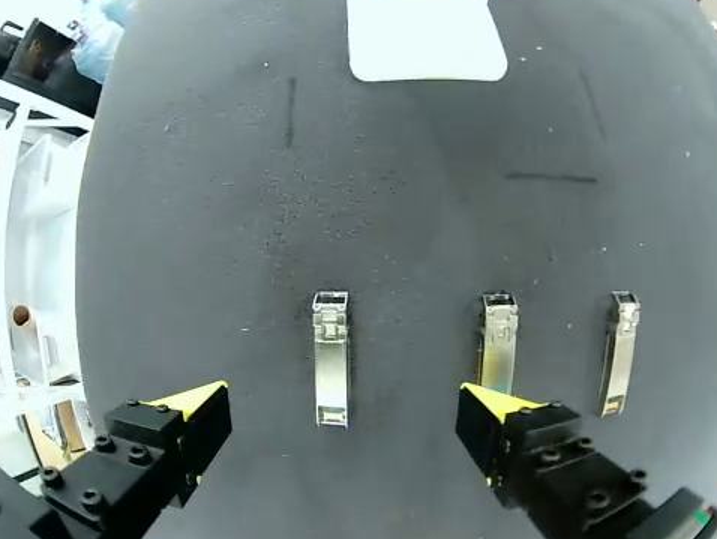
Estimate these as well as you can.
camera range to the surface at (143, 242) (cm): 15.6
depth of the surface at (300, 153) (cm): 14.2
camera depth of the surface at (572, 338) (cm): 12.0
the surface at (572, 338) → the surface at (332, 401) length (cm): 11.4
